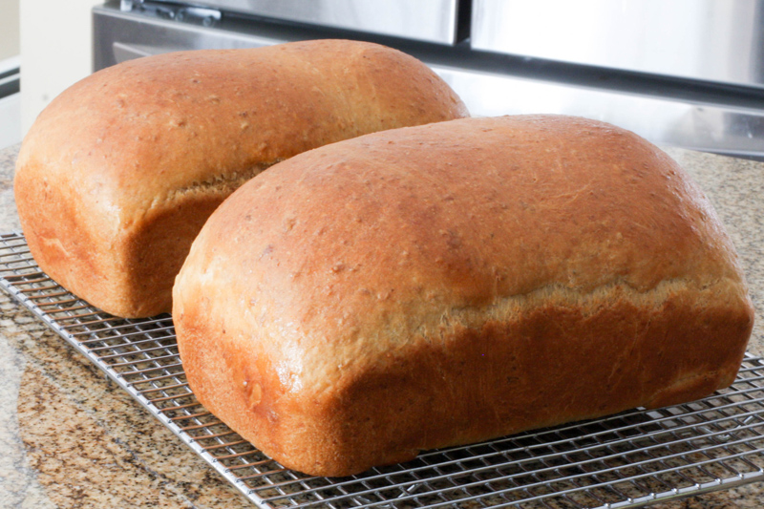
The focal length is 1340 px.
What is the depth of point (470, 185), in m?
0.528
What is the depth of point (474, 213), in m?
0.517
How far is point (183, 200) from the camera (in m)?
0.603
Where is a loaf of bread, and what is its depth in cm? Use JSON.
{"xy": [455, 292], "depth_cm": 50.1}
